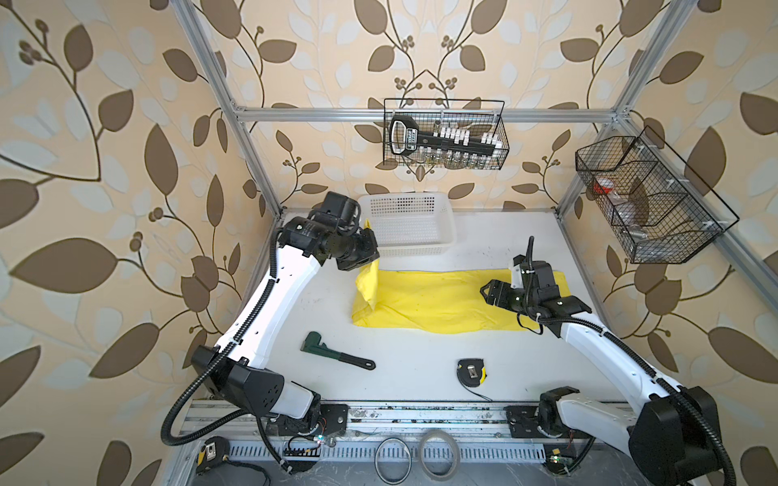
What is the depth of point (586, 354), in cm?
53.4
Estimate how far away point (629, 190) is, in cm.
84.8
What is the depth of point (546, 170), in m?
1.119
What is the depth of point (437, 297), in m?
0.957
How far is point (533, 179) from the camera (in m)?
1.144
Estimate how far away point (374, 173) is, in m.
1.125
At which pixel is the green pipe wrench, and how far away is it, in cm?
(313, 343), 86.7 cm
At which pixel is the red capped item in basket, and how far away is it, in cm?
(602, 185), 82.4 cm
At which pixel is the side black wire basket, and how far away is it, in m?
(641, 187), 0.817 m
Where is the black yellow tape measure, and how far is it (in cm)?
(472, 373), 80.4 cm
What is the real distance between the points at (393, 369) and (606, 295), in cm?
75.8
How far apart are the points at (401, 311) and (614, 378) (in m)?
0.566
